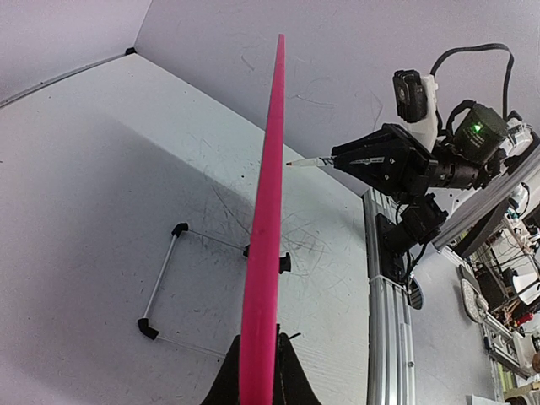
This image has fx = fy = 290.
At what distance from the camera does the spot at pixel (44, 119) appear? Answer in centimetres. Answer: It's 35cm away.
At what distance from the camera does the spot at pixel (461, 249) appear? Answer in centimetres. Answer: It's 102cm away.
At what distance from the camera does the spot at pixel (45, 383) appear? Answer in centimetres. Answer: It's 17cm away.
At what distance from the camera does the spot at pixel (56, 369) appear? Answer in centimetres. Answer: It's 18cm away.
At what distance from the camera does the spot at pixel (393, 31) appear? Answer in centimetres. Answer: It's 51cm away.
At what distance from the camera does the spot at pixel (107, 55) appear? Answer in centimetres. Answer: It's 57cm away.
